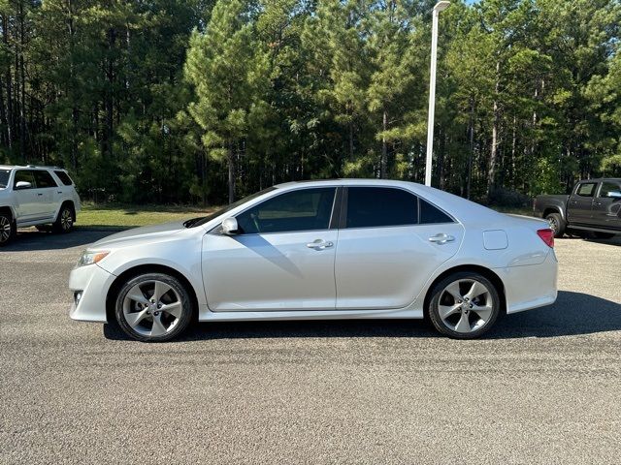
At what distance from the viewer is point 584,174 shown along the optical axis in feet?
120

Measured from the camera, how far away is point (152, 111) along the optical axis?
25.3 metres

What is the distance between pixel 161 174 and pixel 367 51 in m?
12.1

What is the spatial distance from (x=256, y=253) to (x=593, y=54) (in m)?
36.8

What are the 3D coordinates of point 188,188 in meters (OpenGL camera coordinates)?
(-6.55, 2.37, -25.81)

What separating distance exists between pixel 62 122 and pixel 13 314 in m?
22.1

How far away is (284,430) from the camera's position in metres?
3.18

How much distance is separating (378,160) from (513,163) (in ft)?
54.7

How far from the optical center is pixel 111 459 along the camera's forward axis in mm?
2828

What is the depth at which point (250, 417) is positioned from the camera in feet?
11.0

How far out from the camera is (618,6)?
1315 inches

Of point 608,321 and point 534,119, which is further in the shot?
point 534,119

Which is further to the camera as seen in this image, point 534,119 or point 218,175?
point 534,119

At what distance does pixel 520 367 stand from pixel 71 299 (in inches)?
217

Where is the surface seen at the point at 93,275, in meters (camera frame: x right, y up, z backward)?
(-2.11, -0.42, -4.68)

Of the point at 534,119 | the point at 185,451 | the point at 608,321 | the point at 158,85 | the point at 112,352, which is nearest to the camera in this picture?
the point at 185,451

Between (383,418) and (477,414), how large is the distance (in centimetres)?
69

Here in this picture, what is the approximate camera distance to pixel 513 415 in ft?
11.2

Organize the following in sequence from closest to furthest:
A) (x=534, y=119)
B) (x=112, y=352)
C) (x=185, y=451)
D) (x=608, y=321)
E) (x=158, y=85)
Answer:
(x=185, y=451) → (x=112, y=352) → (x=608, y=321) → (x=158, y=85) → (x=534, y=119)

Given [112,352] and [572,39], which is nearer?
[112,352]

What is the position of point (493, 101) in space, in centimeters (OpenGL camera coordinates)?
(1149, 826, -3016)

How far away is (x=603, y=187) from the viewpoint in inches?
515

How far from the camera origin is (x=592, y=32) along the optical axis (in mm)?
33312
